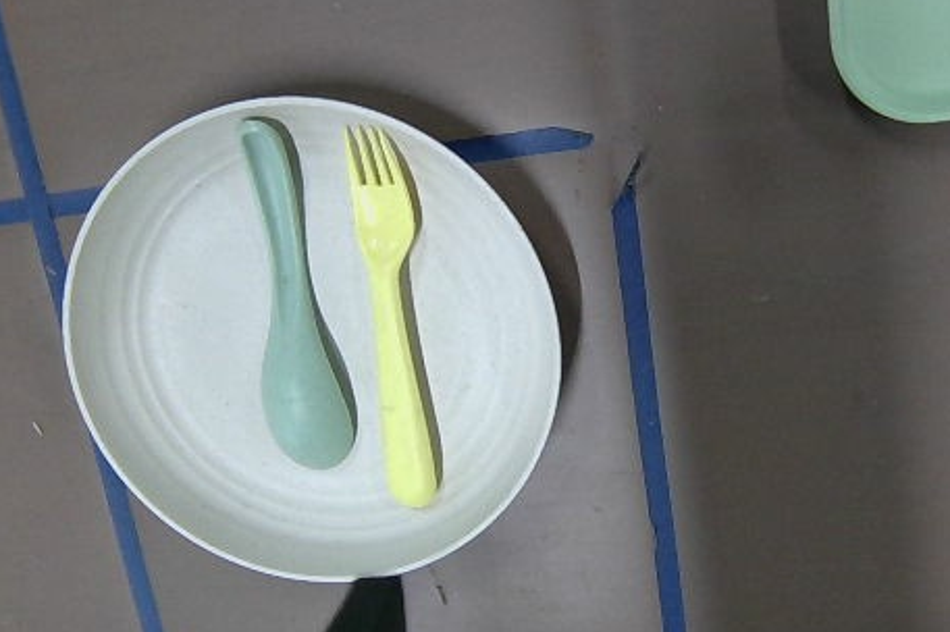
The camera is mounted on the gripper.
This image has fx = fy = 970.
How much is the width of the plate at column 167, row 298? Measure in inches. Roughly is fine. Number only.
8
